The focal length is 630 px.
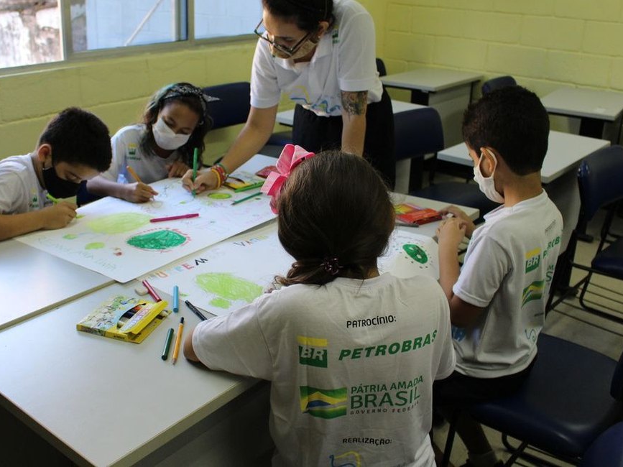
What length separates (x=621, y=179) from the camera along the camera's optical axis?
269cm

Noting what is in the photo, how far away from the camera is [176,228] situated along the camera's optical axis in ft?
5.75

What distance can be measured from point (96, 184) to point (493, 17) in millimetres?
3472

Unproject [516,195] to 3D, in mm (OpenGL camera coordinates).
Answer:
(482, 91, -1525)

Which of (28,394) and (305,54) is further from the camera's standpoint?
(305,54)

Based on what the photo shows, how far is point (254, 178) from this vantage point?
2207mm

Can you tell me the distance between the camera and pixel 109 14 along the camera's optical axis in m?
3.20

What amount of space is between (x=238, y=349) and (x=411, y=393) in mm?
322

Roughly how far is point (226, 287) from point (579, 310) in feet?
7.04

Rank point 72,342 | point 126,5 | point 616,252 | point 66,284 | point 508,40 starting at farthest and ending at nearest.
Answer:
point 508,40
point 126,5
point 616,252
point 66,284
point 72,342

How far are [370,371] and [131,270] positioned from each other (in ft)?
2.23

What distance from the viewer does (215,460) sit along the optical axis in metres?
1.26

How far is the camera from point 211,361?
112 cm

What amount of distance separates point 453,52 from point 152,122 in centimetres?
313

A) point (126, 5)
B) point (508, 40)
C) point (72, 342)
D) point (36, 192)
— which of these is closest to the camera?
point (72, 342)

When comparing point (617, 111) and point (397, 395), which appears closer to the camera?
point (397, 395)

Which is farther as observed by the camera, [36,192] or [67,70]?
[67,70]

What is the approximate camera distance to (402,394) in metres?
1.14

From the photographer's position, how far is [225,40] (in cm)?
386

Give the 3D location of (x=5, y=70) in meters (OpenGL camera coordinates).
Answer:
(-1.35, 0.72, -2.74)

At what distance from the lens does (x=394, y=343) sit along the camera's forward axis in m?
1.09

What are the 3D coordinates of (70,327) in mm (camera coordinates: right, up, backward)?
(-486, -189, -1255)

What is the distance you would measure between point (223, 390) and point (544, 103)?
11.1 ft
